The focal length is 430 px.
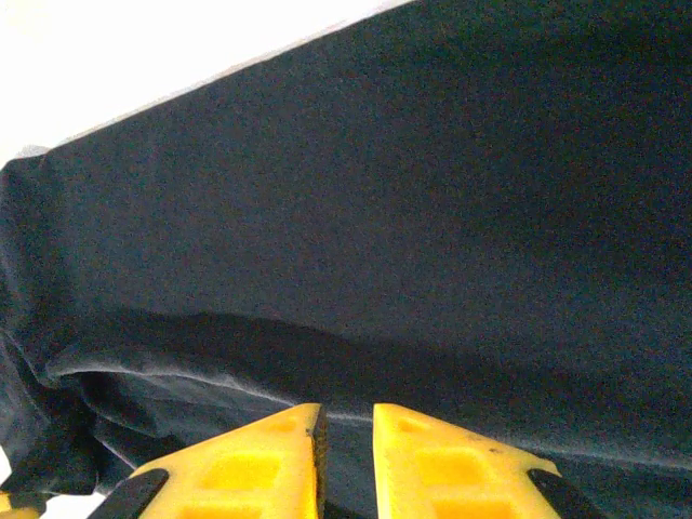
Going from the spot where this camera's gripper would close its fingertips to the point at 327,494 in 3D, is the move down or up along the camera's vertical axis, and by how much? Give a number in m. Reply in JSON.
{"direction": "down", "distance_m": 0.065}

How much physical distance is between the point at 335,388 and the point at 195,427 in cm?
10.4

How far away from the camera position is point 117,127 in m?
0.20

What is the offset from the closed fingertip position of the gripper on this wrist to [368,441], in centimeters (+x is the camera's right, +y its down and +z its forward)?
(0.8, 3.5, 7.4)

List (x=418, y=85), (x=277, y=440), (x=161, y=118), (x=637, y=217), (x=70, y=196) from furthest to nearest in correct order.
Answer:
(x=70, y=196), (x=161, y=118), (x=418, y=85), (x=637, y=217), (x=277, y=440)

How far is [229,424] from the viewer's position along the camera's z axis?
8.16 inches

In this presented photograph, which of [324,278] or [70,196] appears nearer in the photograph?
[324,278]

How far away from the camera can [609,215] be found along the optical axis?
0.11 m

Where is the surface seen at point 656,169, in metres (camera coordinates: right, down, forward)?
(0.077, -0.023, 0.104)

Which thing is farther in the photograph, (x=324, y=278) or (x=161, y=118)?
(x=161, y=118)

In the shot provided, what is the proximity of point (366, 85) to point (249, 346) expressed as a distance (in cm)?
11.2

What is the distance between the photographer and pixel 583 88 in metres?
0.11

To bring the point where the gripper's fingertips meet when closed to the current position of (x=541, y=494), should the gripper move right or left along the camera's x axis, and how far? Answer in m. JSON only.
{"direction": "right", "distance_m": 0.026}

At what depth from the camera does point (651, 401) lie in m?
0.12

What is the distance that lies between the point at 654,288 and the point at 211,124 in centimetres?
16.2

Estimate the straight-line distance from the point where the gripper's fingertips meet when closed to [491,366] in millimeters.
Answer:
62

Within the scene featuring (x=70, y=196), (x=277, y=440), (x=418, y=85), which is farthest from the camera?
(x=70, y=196)

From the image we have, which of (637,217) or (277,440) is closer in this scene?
(277,440)

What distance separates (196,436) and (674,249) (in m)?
0.22

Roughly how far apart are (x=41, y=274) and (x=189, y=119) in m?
0.17

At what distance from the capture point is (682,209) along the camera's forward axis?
0.338 feet

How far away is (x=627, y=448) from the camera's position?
0.392 ft

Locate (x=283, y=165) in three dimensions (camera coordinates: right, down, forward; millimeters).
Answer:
(-23, -37, 159)

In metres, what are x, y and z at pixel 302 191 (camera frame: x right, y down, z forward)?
(-0.016, -0.027, 0.158)

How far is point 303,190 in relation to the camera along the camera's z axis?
157 millimetres

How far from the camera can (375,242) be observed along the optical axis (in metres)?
0.15
